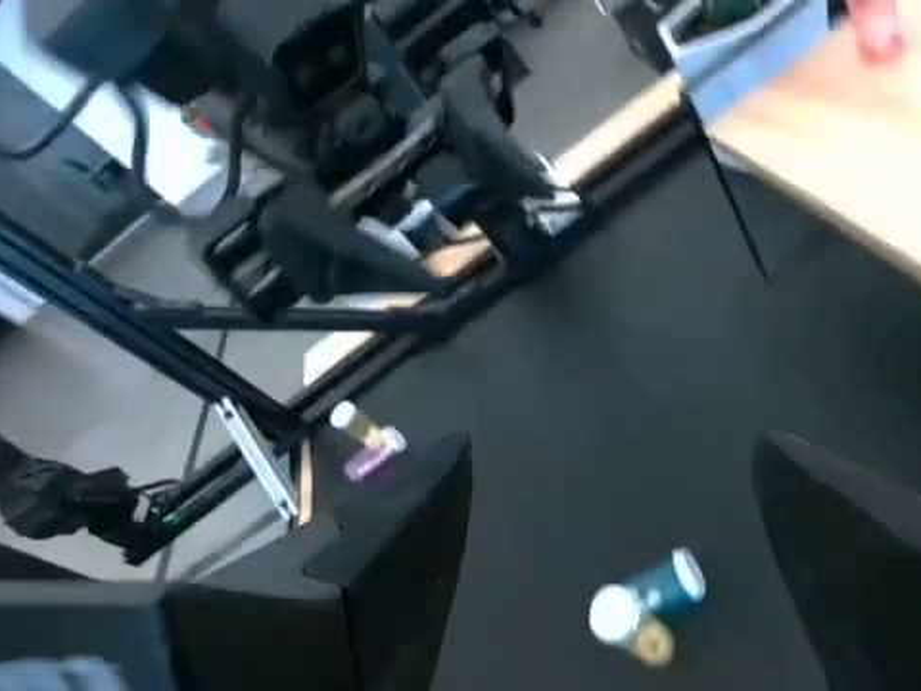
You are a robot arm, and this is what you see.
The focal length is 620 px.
jaw tips to the white cap near (614, 617) forward along the approach axis ... 168 millimeters
lateral correction for the bottle near (887, 35) ... Right 184 millimeters
the bottle near (887, 35) axial distance ahead of gripper ... 302 millimeters
tool-frame up/down offset to the white cap near (614, 617) ... Down 199 millimeters
Vertical direction from the gripper's centerline to the bottle near (887, 35) in wrist view ... Up
